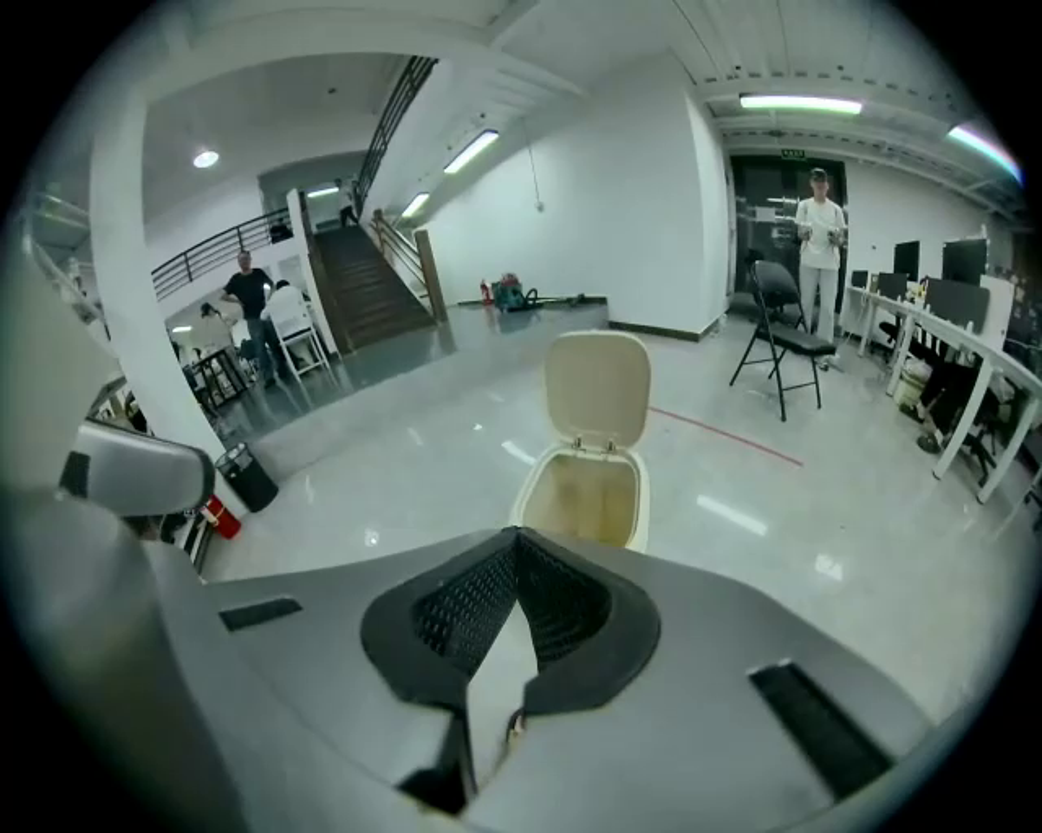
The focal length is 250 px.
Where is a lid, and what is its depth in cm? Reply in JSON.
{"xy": [598, 375], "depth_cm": 39.9}
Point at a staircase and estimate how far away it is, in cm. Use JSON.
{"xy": [378, 308], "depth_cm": 299.0}
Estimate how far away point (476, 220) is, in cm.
345.0
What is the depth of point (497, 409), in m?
1.465
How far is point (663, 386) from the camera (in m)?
1.402
